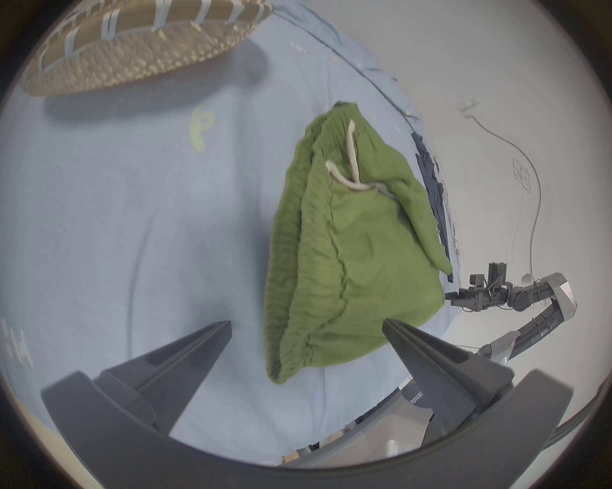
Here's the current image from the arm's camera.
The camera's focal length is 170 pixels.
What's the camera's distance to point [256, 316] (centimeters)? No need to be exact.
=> 10 centimeters
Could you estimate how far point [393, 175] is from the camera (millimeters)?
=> 176 millimeters
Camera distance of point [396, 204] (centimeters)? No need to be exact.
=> 20 centimeters
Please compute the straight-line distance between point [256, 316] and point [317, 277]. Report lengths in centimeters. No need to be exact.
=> 5 centimeters
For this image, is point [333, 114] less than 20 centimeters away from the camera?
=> yes
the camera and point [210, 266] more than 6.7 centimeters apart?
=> yes
